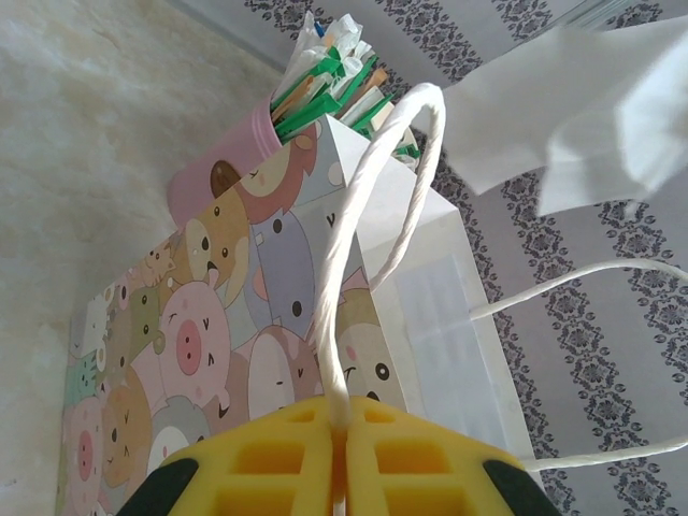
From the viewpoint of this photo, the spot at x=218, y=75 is 56.3 centimetres away.
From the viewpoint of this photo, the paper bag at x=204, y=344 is 19.0 centimetres away.
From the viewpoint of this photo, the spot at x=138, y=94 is 44.6 centimetres away.
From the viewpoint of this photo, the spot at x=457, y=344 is 23.6 centimetres away.
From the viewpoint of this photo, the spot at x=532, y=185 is 79.1 centimetres away.
